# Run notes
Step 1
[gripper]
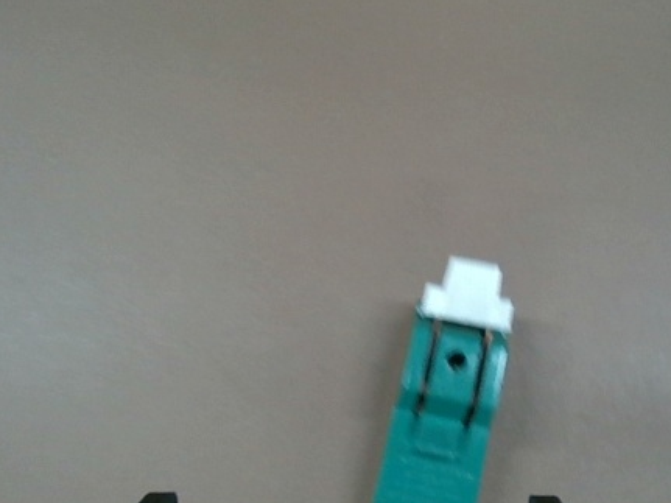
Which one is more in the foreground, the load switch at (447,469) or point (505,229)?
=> That's the load switch at (447,469).
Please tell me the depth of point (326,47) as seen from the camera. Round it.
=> It's 0.36 m away.
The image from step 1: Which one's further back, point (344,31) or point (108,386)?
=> Point (344,31) is farther.
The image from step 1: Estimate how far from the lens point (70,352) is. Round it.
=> It's about 0.31 m away.
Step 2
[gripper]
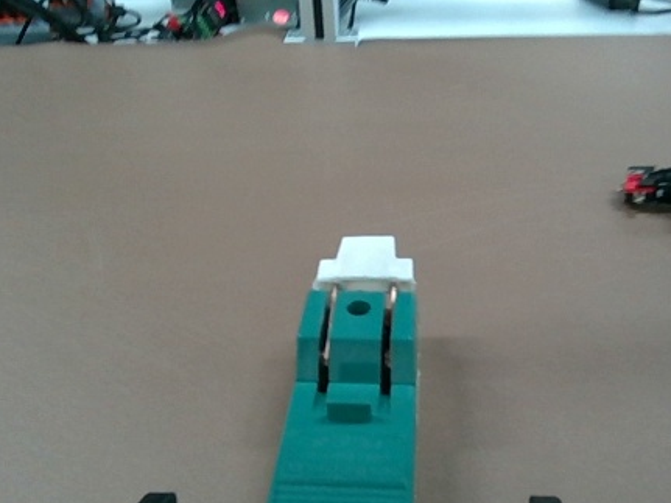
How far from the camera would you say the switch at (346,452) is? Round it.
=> Close to 0.19 m.
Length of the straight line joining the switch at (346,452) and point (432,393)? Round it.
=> That's roughly 0.07 m.
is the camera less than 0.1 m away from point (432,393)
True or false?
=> false
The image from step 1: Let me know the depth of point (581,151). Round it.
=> 0.33 m or so.
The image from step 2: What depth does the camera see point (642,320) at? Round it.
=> 0.27 m or so.
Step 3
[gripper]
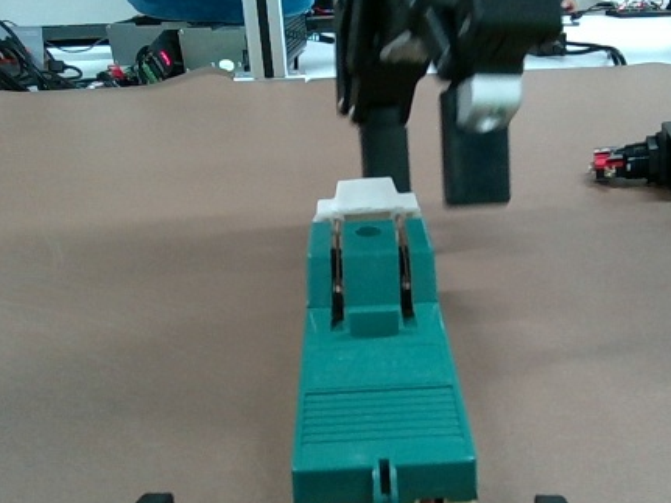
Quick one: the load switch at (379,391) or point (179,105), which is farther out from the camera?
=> The more distant is point (179,105).
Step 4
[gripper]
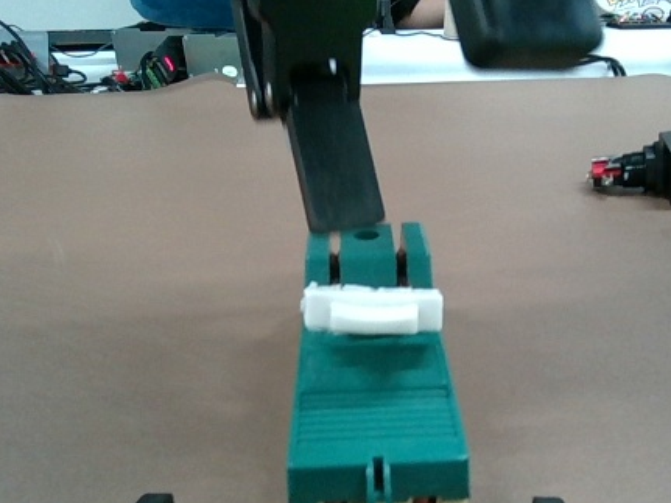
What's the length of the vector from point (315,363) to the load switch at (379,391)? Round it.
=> Close to 0.02 m.
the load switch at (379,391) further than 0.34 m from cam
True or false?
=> false
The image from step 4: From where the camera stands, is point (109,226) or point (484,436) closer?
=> That's point (484,436).
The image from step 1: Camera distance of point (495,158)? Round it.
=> Its depth is about 0.33 m.
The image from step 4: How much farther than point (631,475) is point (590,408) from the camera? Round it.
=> Approximately 0.03 m.
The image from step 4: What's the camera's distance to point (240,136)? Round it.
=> Roughly 0.53 m.
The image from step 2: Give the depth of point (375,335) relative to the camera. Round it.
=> 0.21 m or so.
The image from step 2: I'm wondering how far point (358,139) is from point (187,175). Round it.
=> Just about 0.13 m.
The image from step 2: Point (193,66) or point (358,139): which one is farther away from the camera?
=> Point (193,66) sits farther back.
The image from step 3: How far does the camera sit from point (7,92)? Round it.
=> 0.72 m from the camera.
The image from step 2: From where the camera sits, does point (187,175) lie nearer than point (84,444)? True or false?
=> false
